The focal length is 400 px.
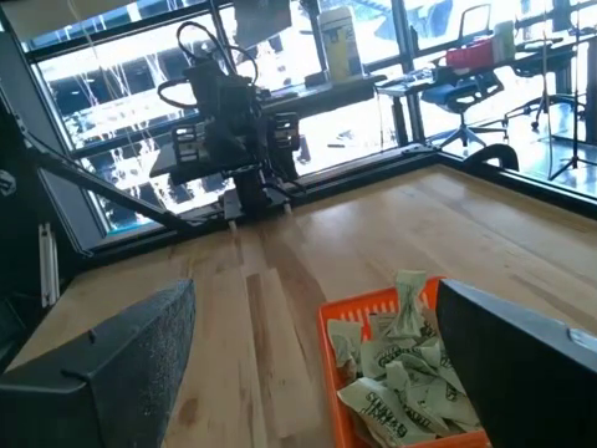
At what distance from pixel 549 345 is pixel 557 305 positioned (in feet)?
1.153

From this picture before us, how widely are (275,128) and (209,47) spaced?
0.637 feet

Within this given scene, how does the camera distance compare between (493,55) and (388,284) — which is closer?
(388,284)

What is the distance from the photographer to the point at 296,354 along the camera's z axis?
0.387 metres

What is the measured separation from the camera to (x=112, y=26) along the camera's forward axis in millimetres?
3488

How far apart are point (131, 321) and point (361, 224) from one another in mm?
567

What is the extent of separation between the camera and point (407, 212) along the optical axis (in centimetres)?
63.2

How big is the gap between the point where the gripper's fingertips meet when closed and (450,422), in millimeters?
192

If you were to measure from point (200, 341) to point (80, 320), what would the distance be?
0.239 m

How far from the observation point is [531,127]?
9.646 ft

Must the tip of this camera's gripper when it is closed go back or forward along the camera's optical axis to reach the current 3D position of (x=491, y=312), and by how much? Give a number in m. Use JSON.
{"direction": "back", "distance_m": 0.025}

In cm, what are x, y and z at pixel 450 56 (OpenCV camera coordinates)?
(101.4, -111.7, 273.8)

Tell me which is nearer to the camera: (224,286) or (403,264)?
(403,264)

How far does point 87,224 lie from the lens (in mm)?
816

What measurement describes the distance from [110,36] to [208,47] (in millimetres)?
3484

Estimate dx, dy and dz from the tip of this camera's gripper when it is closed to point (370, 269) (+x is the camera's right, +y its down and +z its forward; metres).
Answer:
(0.081, 0.036, 0.389)

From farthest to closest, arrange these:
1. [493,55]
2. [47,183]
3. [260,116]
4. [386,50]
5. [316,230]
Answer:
1. [386,50]
2. [493,55]
3. [47,183]
4. [316,230]
5. [260,116]

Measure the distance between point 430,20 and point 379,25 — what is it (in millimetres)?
393

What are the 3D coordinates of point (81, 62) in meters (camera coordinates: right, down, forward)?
(-1.916, -1.420, 3.474)

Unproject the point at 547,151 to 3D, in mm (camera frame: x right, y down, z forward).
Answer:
(1697, -496, 2814)

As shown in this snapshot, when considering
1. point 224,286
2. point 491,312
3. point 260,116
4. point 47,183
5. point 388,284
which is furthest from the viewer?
point 47,183

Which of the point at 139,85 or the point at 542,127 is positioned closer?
the point at 542,127

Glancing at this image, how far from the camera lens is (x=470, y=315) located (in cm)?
9.1

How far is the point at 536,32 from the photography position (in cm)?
285.7

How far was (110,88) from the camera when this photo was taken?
140.36 inches

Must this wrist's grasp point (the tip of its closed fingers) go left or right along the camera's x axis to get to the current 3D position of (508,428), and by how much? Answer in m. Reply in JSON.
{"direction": "right", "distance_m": 0.035}

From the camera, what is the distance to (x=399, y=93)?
104.94 inches
